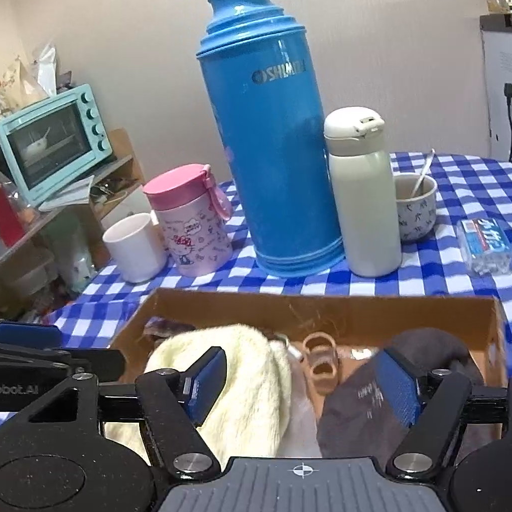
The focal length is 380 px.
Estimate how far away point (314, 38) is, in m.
0.937
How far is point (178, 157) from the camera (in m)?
1.230
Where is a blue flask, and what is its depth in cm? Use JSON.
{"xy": [254, 58], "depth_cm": 33.1}
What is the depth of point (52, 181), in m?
0.961
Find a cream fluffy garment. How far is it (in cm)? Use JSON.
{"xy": [246, 423], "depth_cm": 23.5}
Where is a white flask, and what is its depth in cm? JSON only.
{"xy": [363, 183], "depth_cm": 36.8}
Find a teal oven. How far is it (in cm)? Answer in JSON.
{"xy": [53, 140], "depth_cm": 98.0}
